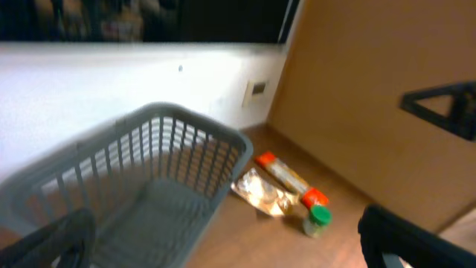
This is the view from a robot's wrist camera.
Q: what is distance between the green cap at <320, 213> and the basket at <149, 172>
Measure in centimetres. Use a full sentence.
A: The real-world distance between the green cap at <320, 213> and the basket at <149, 172> is approximately 54.1 cm.
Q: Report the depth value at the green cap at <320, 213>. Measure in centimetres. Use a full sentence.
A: In this image, the depth of the green cap at <320, 213> is roughly 73.3 cm.
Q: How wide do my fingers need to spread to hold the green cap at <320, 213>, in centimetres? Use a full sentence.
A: The green cap at <320, 213> is roughly 6.9 cm across.
